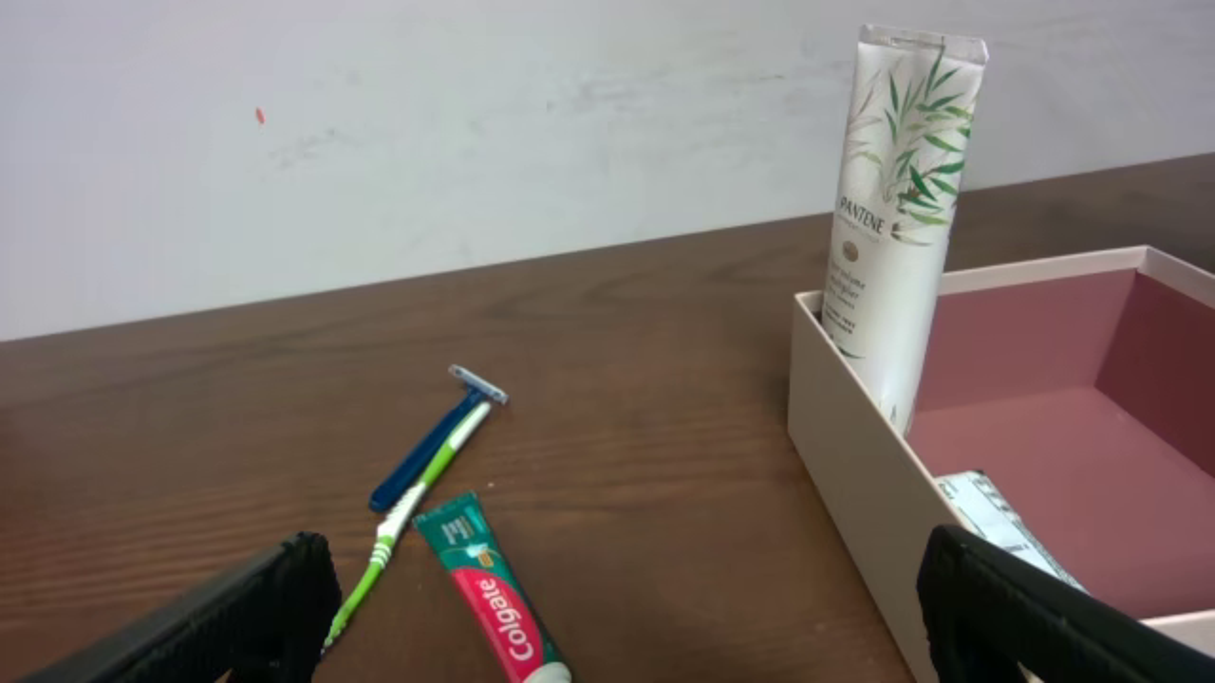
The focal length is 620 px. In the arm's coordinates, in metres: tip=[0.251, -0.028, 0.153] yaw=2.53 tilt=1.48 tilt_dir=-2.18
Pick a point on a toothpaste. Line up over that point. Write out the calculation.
Toothpaste: pixel (490, 611)
Spot straight below the gripper: below the image
Offset right in the image ≈ -0.064 m
Offset up in the image ≈ 0.099 m
Image right, in the arm's axes = (cos(yaw), sin(yaw)) = (cos(2.53), sin(2.53)) = (-0.819, 0.574)
Image up, in the arm's axes = (-sin(yaw), cos(yaw)) = (-0.574, -0.819)
Move = offset right × image right + offset up × image up = -0.064 × (-0.819, 0.574) + 0.099 × (-0.574, -0.819) = (-0.004, -0.118) m
New position = tip + move = (0.251, -0.028) + (-0.004, -0.118) = (0.247, -0.146) m
Length of the move = √((-0.004)² + (-0.118)²) = 0.118 m
Lined up to begin with (within 0.02 m)? 0.118 ≥ 0.02, so no
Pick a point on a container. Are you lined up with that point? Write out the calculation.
Container: pixel (851, 456)
Spot straight below the gripper: below the image
Offset right in the image ≈ 0.098 m
Offset up in the image ≈ 0.143 m
Image right, in the arm's axes = (cos(yaw), sin(yaw)) = (cos(2.53), sin(2.53)) = (-0.819, 0.574)
Image up, in the arm's axes = (-sin(yaw), cos(yaw)) = (-0.574, -0.819)
Move = offset right × image right + offset up × image up = 0.098 × (-0.819, 0.574) + 0.143 × (-0.574, -0.819) = (-0.162, -0.061) m
New position = tip + move = (0.251, -0.028) + (-0.162, -0.061) = (0.089, -0.089) m
Length of the move = √((-0.162)² + (-0.061)²) = 0.173 m
Lined up (within 0.02 m)? 0.173 ≥ 0.02, so no
